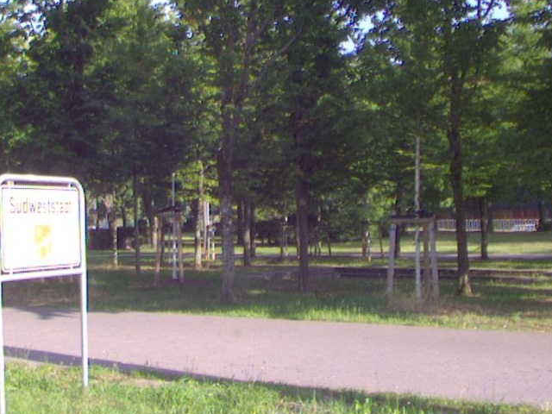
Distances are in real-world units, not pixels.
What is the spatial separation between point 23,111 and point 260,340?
6470mm

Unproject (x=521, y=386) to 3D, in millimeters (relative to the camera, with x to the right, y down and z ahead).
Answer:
(1956, 1404, 7071)

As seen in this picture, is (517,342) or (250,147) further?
(250,147)

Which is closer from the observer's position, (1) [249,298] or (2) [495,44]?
(2) [495,44]

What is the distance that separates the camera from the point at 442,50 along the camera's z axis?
12608mm

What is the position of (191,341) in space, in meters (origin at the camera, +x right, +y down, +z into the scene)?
(-0.94, 1.44, 9.30)

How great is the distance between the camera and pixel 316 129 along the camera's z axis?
1641cm

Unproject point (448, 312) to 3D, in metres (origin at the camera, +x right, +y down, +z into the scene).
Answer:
(2.24, 1.36, 11.52)

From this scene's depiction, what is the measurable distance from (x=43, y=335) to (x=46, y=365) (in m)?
2.08

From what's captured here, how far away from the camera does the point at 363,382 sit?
7.18 m

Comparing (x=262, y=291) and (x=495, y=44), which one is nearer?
(x=495, y=44)

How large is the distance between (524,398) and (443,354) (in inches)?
73.3

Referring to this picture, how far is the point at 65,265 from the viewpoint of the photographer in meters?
6.59

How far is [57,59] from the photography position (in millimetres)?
14448

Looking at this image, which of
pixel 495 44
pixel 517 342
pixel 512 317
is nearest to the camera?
pixel 517 342

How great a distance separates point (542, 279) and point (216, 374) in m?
13.4

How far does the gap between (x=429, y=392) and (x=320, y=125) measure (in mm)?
9416

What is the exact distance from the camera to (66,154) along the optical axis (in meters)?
13.6

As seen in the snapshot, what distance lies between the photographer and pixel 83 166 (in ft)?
46.4

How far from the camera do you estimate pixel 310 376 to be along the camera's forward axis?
746 centimetres

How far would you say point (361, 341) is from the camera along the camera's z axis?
9.14 metres

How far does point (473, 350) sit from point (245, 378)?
2585 millimetres

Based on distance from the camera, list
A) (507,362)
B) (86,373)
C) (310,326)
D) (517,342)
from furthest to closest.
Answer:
1. (310,326)
2. (517,342)
3. (507,362)
4. (86,373)
